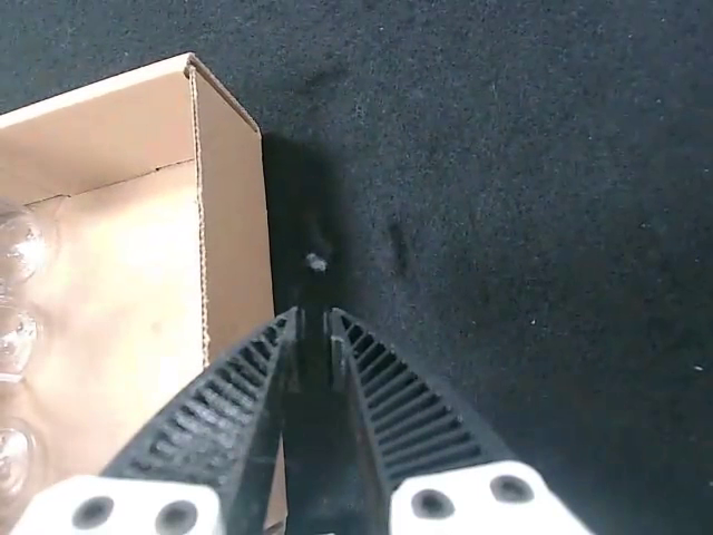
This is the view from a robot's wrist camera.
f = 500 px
How far does point (466, 75) sit from point (116, 422) in centimeters? Just the number.
19.5
How far away does point (223, 37) sit from the point where this was shot in centimeters? Just the number.
24.2
How much distance separates the camera from point (116, 422) in centimeters? Just the number.
20.7
is point (435, 433) closer than 5 centimetres to the camera
no
How far is point (466, 75) from me, looking through this camera in centimeters? Just the number.
19.1
i need the depth for point (567, 19)
Use centimeters. Just the number.
18.2
Is it more than 43 centimetres from the camera to point (313, 280)?
no
